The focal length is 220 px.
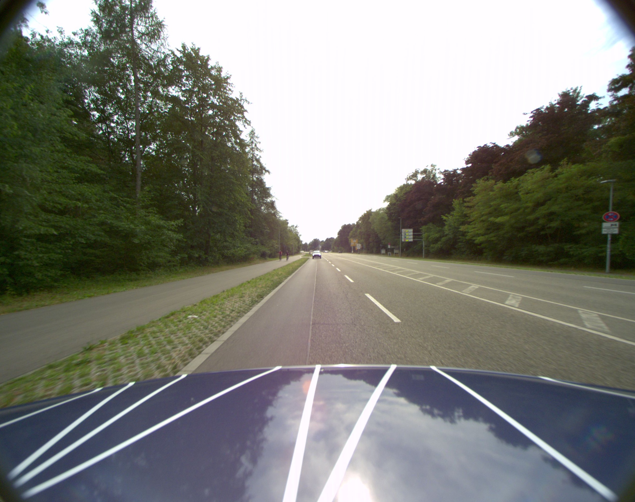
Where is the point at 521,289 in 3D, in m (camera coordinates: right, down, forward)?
(7.64, 1.35, 8.39)

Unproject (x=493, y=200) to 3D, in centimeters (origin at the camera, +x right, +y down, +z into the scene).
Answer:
(1615, -491, 2064)

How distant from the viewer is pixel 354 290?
29.4ft

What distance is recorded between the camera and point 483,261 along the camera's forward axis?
25601mm

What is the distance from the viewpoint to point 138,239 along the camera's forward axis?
10.7 meters

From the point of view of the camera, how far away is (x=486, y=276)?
12.1 meters

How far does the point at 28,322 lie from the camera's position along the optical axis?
5.29 m

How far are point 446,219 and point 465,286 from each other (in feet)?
102

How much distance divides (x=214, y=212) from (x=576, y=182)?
1041 inches

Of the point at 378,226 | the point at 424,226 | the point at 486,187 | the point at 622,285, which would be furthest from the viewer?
the point at 378,226

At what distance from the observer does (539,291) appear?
789cm

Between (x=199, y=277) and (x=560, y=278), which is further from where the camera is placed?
(x=199, y=277)

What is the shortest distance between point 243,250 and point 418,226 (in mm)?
32041

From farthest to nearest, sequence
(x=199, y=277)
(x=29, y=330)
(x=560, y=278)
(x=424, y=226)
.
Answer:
(x=424, y=226)
(x=199, y=277)
(x=560, y=278)
(x=29, y=330)

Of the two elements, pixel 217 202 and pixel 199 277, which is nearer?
pixel 199 277

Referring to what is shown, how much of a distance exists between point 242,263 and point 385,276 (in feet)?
58.4

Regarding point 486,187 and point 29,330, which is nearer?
point 29,330

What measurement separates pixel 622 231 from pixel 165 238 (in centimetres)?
2643

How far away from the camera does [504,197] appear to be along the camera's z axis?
19.3 m

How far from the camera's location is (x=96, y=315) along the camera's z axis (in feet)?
19.3

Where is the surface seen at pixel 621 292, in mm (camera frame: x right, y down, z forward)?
(10117, 1306, 7450)

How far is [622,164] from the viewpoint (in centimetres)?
1600

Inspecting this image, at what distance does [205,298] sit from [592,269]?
23.1 m
